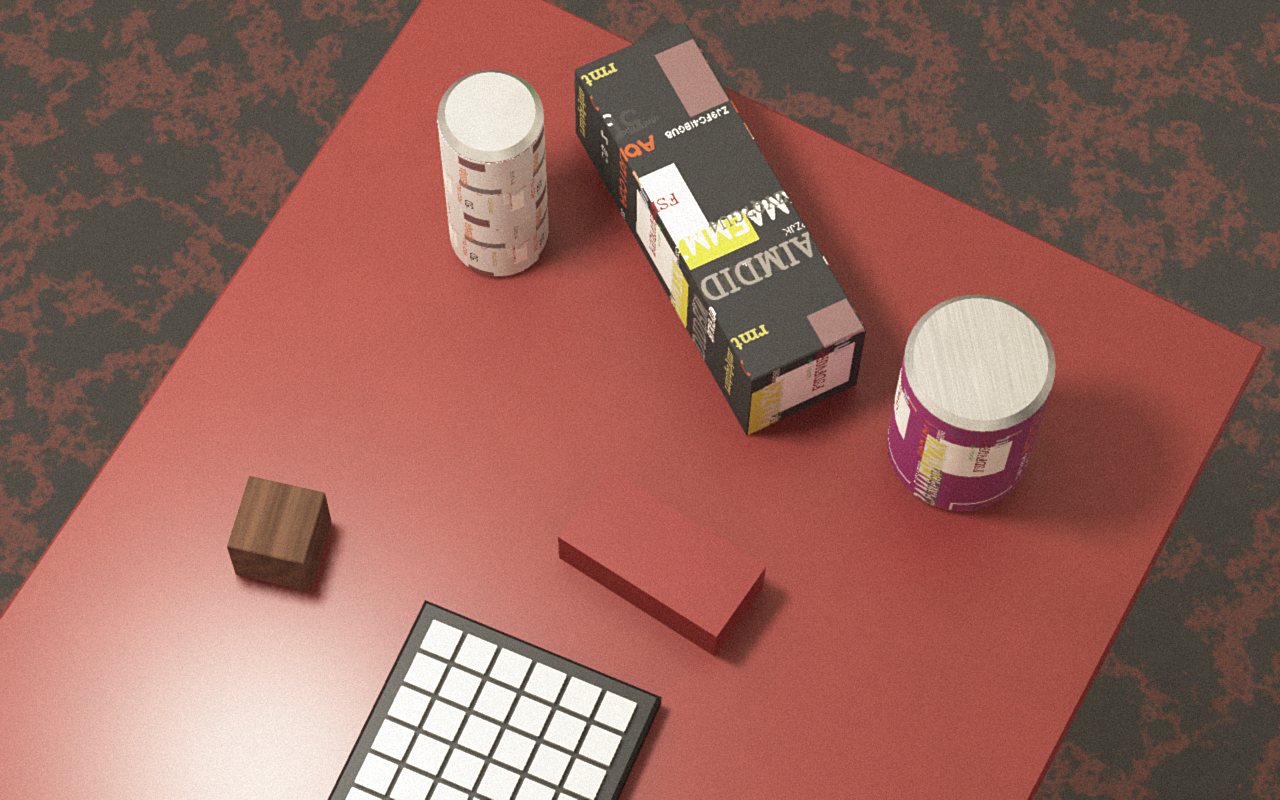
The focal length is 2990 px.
Determine the distance from the box at x=717, y=228 to the cube at x=279, y=533. In feet, please. Reply in plain English. Best guess: 0.9 ft.
Determine the distance from the spot at pixel x=767, y=457 to the can at x=969, y=401. In feet, please. Reply in plain English. Best guess: 0.5 ft.
Determine the distance from the spot at pixel x=541, y=660 to the spot at pixel x=1249, y=72. In feet, please. Reply in plain English. Best guess: 4.2 ft.
Determine the distance from the spot at pixel x=519, y=699 to the spot at pixel x=841, y=746. In feet, please. Reply in plain English. Best guess: 0.5 ft.
Determine the distance from the spot at pixel x=637, y=649 to the spot at pixel x=735, y=83. In feet, please. Reply in plain English. Best guess: 3.7 ft.
Find the depth of the cube at x=279, y=533. In feet, please. Reply in plain English. 4.9 ft from the camera.
Need depth of the spot at pixel x=541, y=660 from the camera. In feet, please. Reply in plain English. I'd say 4.9 ft.
